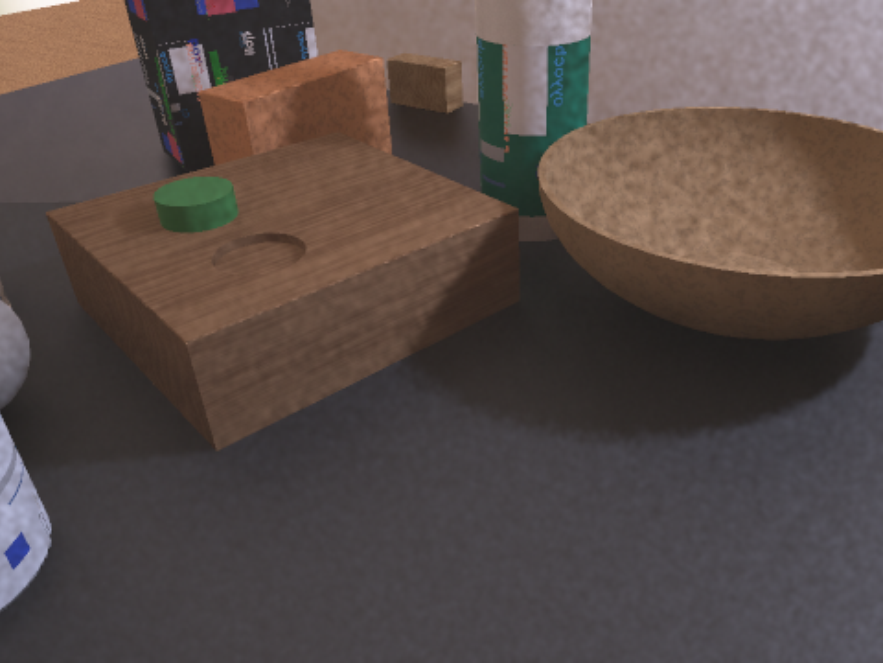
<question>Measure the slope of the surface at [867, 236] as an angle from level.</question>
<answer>39°</answer>
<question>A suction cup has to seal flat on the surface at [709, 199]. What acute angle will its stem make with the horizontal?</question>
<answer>52°</answer>
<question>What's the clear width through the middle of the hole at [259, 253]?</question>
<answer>38 mm</answer>
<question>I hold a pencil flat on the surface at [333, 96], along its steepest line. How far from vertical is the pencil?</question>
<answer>0°</answer>
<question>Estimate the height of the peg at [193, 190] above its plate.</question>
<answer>12 mm</answer>
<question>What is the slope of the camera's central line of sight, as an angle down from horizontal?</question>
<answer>33°</answer>
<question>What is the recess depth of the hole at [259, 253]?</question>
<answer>4 mm</answer>
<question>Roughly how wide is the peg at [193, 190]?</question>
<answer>33 mm</answer>
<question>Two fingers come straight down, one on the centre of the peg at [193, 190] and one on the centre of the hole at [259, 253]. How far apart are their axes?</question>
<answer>51 mm</answer>
